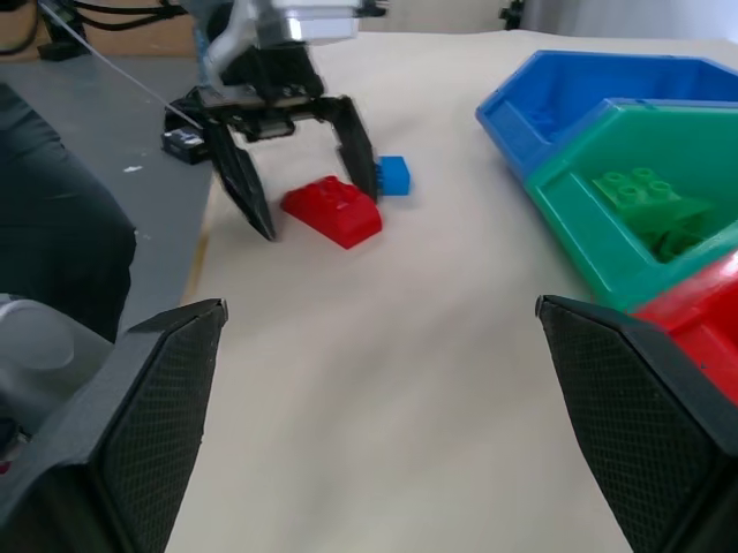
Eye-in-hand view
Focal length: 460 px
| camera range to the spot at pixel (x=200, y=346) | 0.083 m |
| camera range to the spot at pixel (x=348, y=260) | 0.257 m |
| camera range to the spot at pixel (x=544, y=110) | 0.362 m |
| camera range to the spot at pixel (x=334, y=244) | 0.267 m |
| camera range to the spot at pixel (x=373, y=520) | 0.152 m |
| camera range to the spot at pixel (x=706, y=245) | 0.178 m |
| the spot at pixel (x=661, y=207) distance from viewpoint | 0.226 m |
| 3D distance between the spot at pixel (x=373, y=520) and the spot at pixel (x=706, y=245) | 0.163 m |
